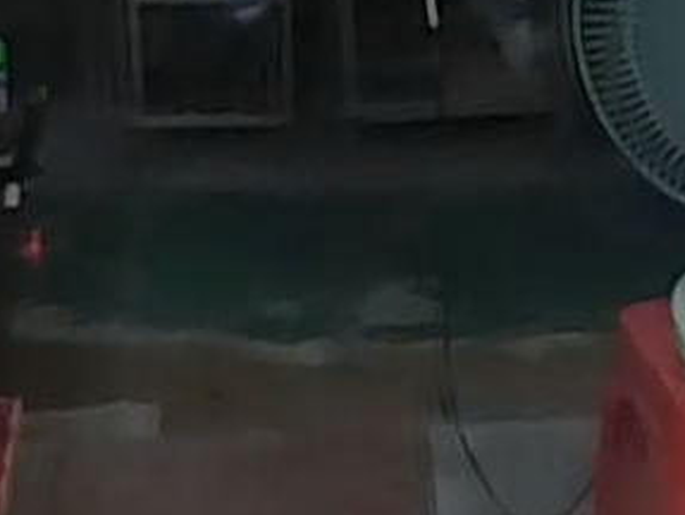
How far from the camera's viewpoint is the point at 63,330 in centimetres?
242.2

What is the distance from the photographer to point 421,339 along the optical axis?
249.3cm

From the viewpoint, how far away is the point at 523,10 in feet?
9.369

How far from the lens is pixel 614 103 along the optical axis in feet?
4.857

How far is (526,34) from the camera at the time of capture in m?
2.870

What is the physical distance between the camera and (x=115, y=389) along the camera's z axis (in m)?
2.399

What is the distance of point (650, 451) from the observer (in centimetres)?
181.6
